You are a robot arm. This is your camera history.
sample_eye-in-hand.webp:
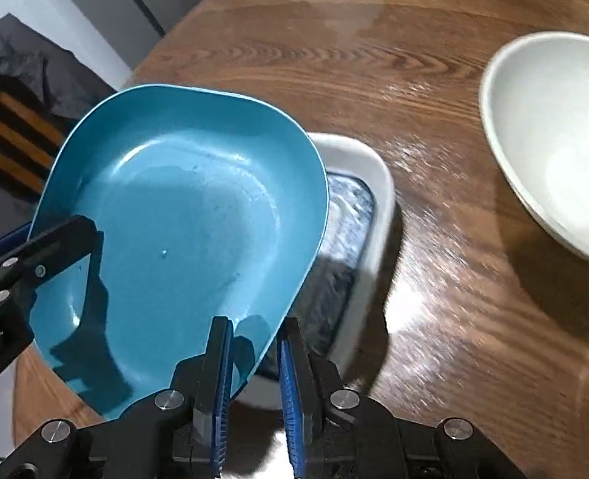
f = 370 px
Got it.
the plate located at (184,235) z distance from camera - 15 cm.
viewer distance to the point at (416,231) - 19 cm.
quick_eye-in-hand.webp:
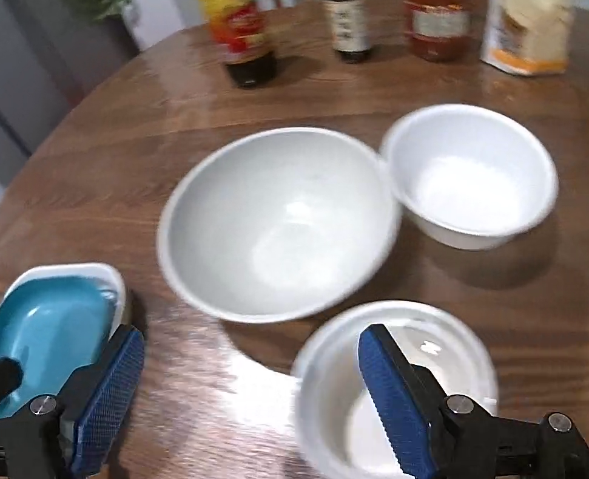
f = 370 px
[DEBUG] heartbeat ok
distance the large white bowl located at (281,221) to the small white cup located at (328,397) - 14 cm.
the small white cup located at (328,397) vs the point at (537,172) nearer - The small white cup located at (328,397).
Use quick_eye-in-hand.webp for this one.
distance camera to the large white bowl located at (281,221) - 27 cm.
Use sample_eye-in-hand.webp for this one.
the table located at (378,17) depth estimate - 28 cm.
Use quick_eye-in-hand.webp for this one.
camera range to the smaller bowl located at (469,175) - 26 cm.
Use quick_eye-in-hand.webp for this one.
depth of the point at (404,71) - 37 cm.
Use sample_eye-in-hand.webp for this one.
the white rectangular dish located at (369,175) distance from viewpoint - 20 cm.
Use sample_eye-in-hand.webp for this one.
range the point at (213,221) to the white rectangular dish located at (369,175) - 10 cm.
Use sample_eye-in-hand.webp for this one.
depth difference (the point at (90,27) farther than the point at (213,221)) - 124 cm.
